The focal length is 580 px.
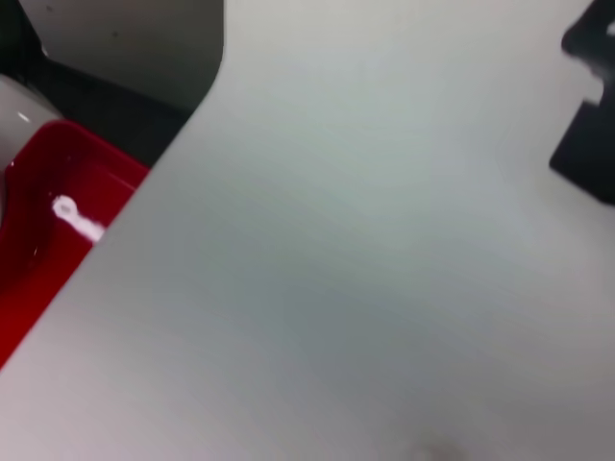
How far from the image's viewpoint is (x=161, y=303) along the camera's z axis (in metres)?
0.206

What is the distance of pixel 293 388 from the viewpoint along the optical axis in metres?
0.205

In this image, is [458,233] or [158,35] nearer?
[458,233]

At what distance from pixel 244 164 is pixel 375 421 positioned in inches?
4.16

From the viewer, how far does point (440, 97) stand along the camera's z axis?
0.240 metres

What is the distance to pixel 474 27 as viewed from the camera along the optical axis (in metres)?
0.250

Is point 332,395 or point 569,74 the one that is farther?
point 569,74

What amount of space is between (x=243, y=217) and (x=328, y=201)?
0.033 metres

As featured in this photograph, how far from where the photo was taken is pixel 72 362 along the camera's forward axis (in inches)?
7.79

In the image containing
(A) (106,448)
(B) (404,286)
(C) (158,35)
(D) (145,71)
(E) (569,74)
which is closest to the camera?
(A) (106,448)

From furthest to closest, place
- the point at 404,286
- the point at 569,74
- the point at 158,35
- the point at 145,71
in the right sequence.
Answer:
the point at 145,71 > the point at 158,35 > the point at 569,74 > the point at 404,286

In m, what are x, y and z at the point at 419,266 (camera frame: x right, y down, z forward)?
(0.040, 0.013, 0.221)

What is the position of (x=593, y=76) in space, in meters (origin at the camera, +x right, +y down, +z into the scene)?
(0.119, -0.067, 0.250)

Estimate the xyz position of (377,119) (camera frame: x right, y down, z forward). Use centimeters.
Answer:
(2.6, -4.6, 23.4)

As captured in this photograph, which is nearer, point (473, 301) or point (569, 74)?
point (473, 301)

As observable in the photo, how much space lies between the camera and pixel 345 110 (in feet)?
0.766

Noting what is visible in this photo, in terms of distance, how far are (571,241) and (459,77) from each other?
0.263 ft

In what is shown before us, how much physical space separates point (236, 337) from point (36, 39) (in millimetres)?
874

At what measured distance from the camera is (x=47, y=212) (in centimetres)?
69.1

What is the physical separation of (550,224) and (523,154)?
3.0cm

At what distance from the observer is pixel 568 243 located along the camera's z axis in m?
0.230

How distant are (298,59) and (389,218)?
75 mm

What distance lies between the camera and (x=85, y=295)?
0.204 m
